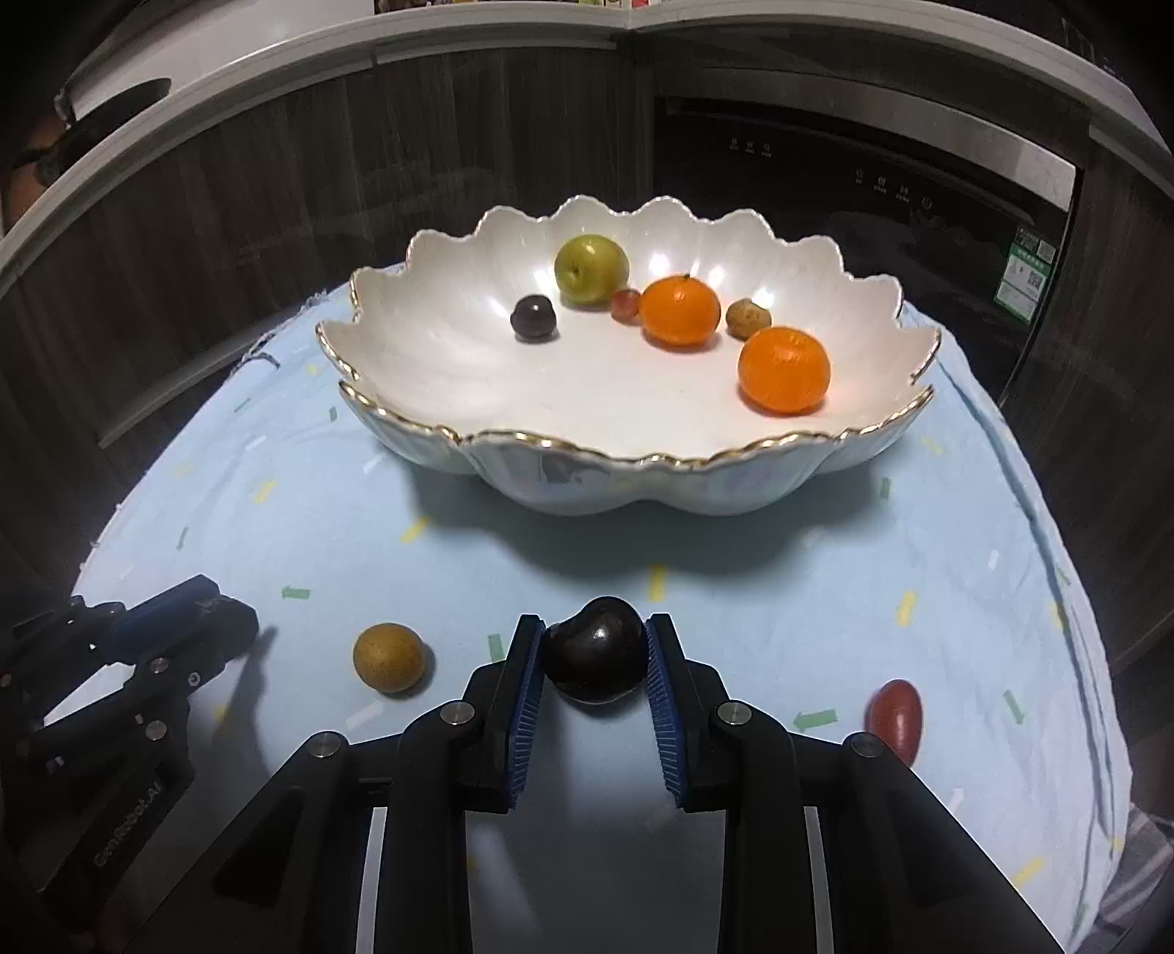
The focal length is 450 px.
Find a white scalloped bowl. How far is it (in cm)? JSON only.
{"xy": [596, 419], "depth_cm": 20.0}
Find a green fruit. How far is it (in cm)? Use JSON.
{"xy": [588, 266], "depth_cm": 24.8}
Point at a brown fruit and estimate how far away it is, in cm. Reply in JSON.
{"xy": [894, 710], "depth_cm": 10.1}
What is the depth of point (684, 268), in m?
0.277
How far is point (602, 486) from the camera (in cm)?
11.4
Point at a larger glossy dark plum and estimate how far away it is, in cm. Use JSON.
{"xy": [596, 654], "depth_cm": 10.9}
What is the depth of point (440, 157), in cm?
44.8
